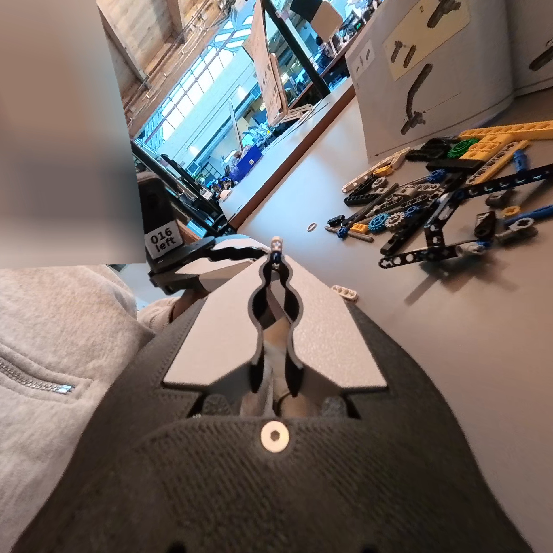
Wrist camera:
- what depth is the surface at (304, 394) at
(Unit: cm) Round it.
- 7cm
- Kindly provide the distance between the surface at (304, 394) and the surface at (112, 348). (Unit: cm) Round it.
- 18cm
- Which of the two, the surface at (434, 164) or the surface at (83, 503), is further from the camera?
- the surface at (434, 164)
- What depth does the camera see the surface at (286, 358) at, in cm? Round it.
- 8cm
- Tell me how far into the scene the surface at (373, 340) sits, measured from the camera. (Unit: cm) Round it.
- 8cm
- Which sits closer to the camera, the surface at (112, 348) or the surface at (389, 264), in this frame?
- the surface at (389, 264)
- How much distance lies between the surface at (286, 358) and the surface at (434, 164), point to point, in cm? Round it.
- 24cm
